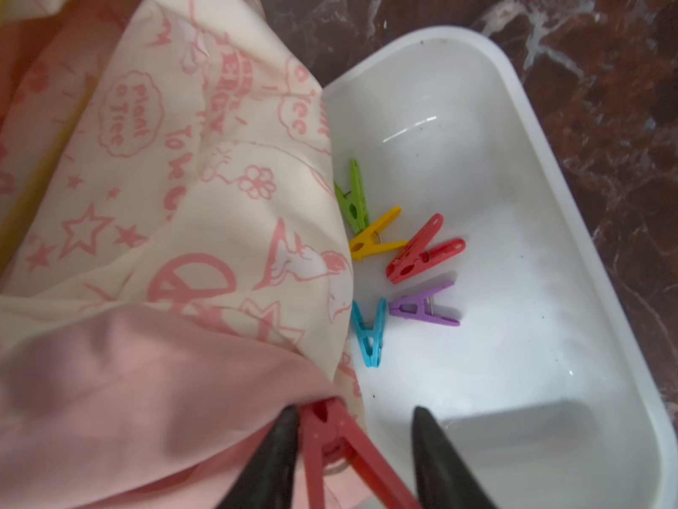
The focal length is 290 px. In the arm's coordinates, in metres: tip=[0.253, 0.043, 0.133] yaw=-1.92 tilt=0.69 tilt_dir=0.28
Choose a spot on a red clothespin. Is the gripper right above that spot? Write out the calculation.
Red clothespin: at (416, 258)
Where the gripper would land: (354, 418)
Offset right in the image ≈ -0.005 m (as if seen from straight overhead; perspective puts the point's pixel right of the landing spot)
Offset up in the image ≈ 0.057 m
Image right, in the arm's axes = (cos(yaw), sin(yaw)) = (cos(-1.92), sin(-1.92)) = (-0.342, -0.940)
Image up, in the arm's axes = (-sin(yaw), cos(yaw)) = (0.940, -0.342)
Move = offset right · image right + offset up · image up = -0.005 · (-0.342, -0.940) + 0.057 · (0.940, -0.342) = (0.055, -0.015) m
Target = tip + move = (0.253, 0.043) + (0.055, -0.015) = (0.308, 0.028) m
Distance to move = √(0.055² + (-0.015)²) = 0.057 m
Lined up (within 0.02 m)? 0.057 ≥ 0.02, so no
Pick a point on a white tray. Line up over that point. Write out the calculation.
White tray: at (535, 384)
Where the gripper would land: (354, 418)
Offset right in the image ≈ 0.065 m
Offset up in the image ≈ -0.016 m (as if seen from straight overhead; perspective puts the point's pixel above the landing spot)
Image right, in the arm's axes = (cos(yaw), sin(yaw)) = (cos(-1.92), sin(-1.92)) = (-0.342, -0.940)
Image up, in the arm's axes = (-sin(yaw), cos(yaw)) = (0.940, -0.342)
Move = offset right · image right + offset up · image up = 0.065 · (-0.342, -0.940) + (-0.016) · (0.940, -0.342) = (-0.037, -0.056) m
Target = tip + move = (0.253, 0.043) + (-0.037, -0.056) = (0.216, -0.013) m
Distance to move = √((-0.037)² + (-0.056)²) = 0.067 m
Lined up to begin with (within 0.02 m)? 0.067 ≥ 0.02, so no
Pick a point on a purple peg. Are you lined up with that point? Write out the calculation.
Purple peg: at (419, 299)
Where the gripper would land: (354, 418)
Offset right in the image ≈ -0.005 m (as if seen from straight overhead; perspective puts the point's pixel right of the landing spot)
Offset up in the image ≈ 0.030 m
Image right, in the arm's axes = (cos(yaw), sin(yaw)) = (cos(-1.92), sin(-1.92)) = (-0.342, -0.940)
Image up, in the arm's axes = (-sin(yaw), cos(yaw)) = (0.940, -0.342)
Move = offset right · image right + offset up · image up = -0.005 · (-0.342, -0.940) + 0.030 · (0.940, -0.342) = (0.030, -0.006) m
Target = tip + move = (0.253, 0.043) + (0.030, -0.006) = (0.283, 0.037) m
Distance to move = √(0.030² + (-0.006)²) = 0.031 m
Lined up (within 0.02 m)? 0.031 ≥ 0.02, so no
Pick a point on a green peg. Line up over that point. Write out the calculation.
Green peg: at (354, 207)
Where the gripper would land: (354, 418)
Offset right in the image ≈ -0.054 m
Offset up in the image ≈ 0.096 m
Image right, in the arm's axes = (cos(yaw), sin(yaw)) = (cos(-1.92), sin(-1.92)) = (-0.342, -0.940)
Image up, in the arm's axes = (-sin(yaw), cos(yaw)) = (0.940, -0.342)
Move = offset right · image right + offset up · image up = -0.054 · (-0.342, -0.940) + 0.096 · (0.940, -0.342) = (0.109, 0.018) m
Target = tip + move = (0.253, 0.043) + (0.109, 0.018) = (0.362, 0.061) m
Distance to move = √(0.109² + 0.018²) = 0.110 m
Lined up to begin with (within 0.02 m)? 0.110 ≥ 0.02, so no
